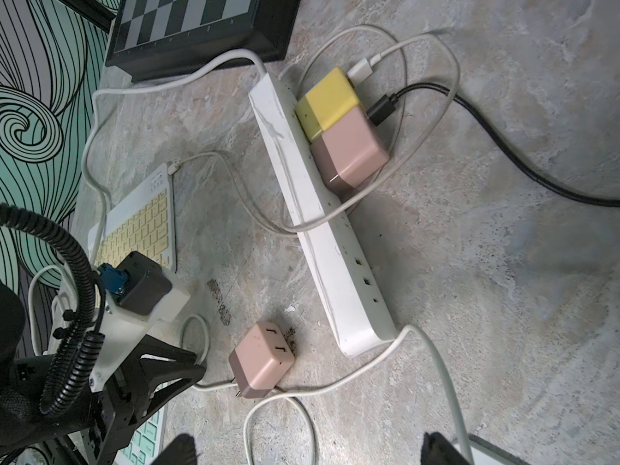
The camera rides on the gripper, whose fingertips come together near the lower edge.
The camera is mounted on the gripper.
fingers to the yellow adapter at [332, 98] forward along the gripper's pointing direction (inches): 7.9
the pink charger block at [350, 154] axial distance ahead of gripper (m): 0.166
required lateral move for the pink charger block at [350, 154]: right
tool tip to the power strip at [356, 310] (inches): 3.8
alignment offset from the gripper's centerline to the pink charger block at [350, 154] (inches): right 1.3, then up 2.4
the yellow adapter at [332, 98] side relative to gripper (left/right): right
